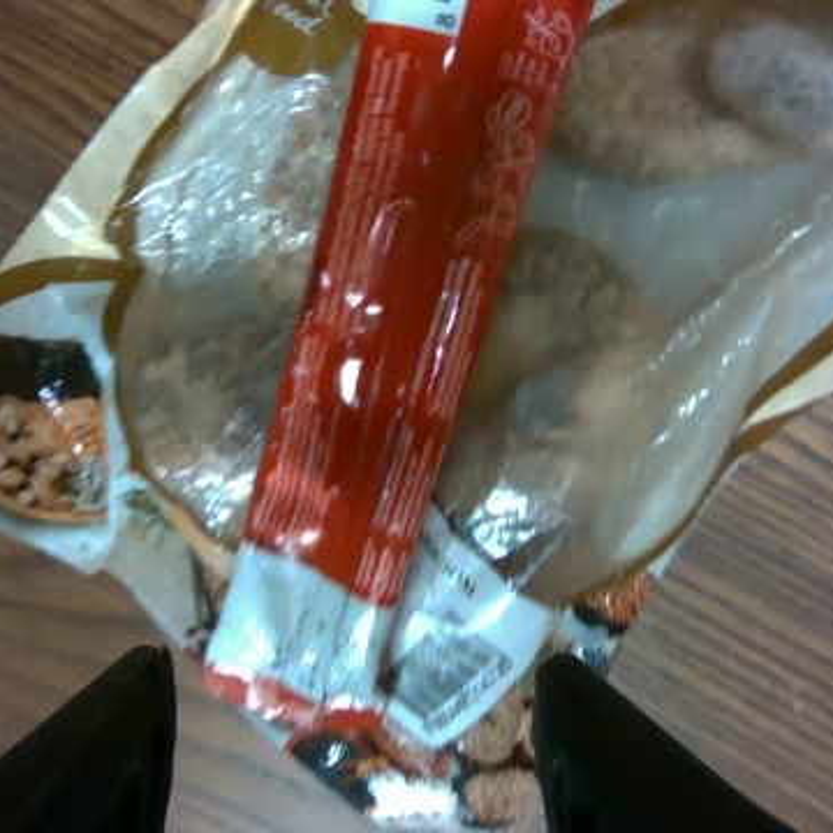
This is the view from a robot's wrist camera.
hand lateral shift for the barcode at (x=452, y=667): 0.6 in to the right.
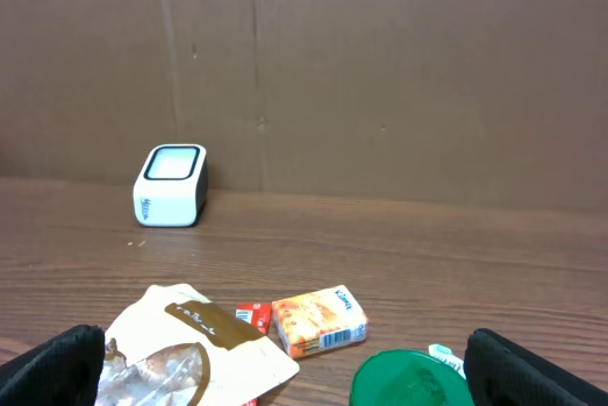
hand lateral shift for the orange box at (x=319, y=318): 1.1 in to the right.
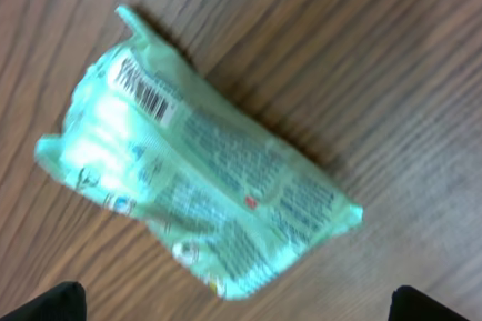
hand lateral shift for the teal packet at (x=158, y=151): 1.3 in to the left.
